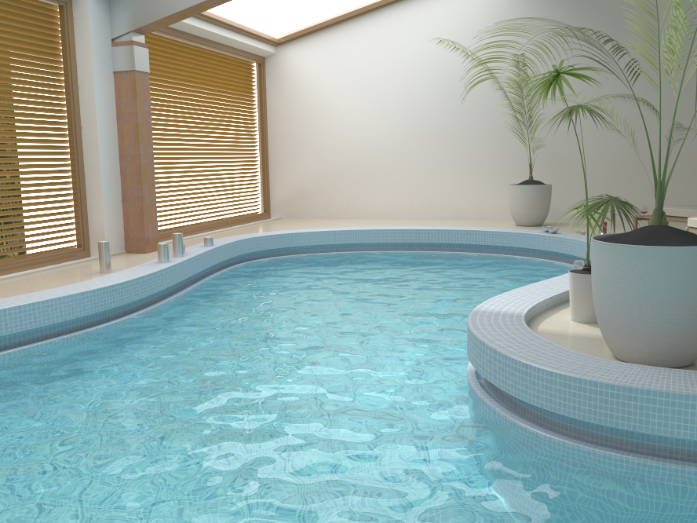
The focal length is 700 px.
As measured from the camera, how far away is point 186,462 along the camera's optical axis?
10.4 feet

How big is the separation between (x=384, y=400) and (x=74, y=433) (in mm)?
1657

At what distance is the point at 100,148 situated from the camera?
8.10 m

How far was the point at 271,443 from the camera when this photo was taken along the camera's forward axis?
132 inches

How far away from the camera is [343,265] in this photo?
29.3 feet

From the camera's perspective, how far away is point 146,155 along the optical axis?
846cm

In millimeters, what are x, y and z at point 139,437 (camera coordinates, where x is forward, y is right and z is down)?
(3461, -1047, 878)

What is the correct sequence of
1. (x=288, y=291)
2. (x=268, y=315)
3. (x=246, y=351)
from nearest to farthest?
(x=246, y=351)
(x=268, y=315)
(x=288, y=291)

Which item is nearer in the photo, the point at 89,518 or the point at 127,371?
the point at 89,518

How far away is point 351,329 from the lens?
5590mm

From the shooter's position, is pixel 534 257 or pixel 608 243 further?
pixel 534 257

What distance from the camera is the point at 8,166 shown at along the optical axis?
7348 mm

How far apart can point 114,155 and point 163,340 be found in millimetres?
3805

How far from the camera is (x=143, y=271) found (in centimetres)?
660

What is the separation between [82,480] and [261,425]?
93cm

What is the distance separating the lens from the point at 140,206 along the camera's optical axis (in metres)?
8.44

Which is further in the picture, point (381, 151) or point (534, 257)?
point (381, 151)

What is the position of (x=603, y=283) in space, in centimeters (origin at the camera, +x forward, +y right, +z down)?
(362, 132, 12)

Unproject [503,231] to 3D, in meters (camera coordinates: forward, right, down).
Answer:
(9.53, 2.11, -0.41)

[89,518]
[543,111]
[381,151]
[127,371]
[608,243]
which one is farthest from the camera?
[381,151]

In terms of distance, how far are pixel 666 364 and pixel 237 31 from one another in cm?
945

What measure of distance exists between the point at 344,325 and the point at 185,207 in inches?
230

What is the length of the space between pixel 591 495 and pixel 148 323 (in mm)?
4117
